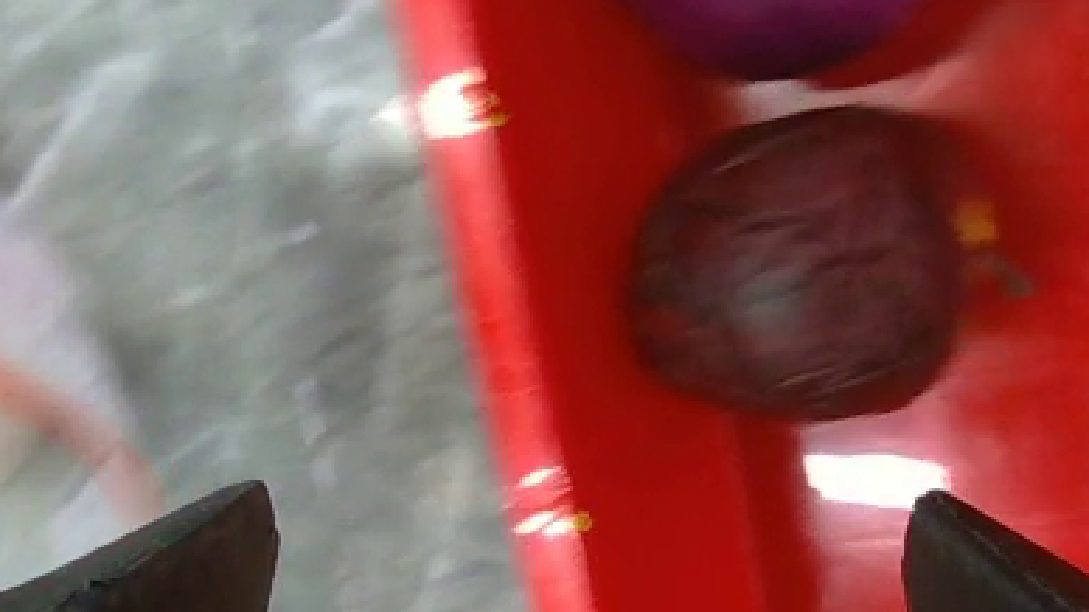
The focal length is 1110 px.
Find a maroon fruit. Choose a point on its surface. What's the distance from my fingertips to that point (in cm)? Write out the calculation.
Where the fingertips would meet: at (580, 519), depth ≈ 14.9 cm
Maroon fruit: at (795, 262), depth ≈ 19.2 cm
Ahead = object depth - fingertip depth = 19.2 - 14.9 = 4.3 cm
Right of the fingertips ≈ 3.6 cm
Down from the fingertips ≈ -3.9 cm
Total distance = √(ahead² + right² + down²) = √(4.3² + 3.6² + (-3.9)²) = 6.8 cm
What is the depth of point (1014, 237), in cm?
23.3
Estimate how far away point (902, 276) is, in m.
0.189
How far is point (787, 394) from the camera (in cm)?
20.2
